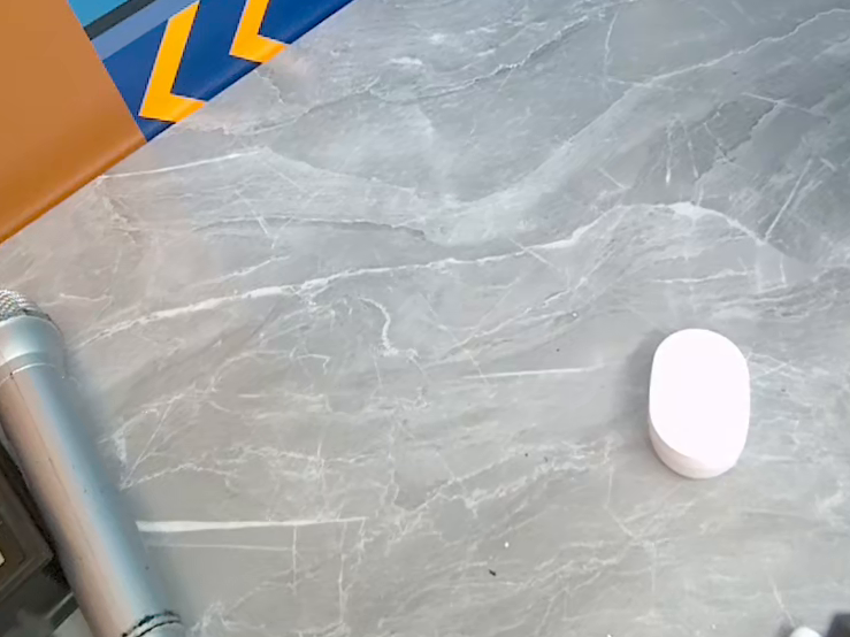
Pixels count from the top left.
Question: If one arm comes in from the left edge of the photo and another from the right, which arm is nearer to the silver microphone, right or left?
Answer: left

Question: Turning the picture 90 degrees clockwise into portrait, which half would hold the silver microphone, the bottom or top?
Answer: top

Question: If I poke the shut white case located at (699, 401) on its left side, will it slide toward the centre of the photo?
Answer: no

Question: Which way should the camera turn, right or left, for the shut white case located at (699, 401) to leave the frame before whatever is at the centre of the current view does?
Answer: left

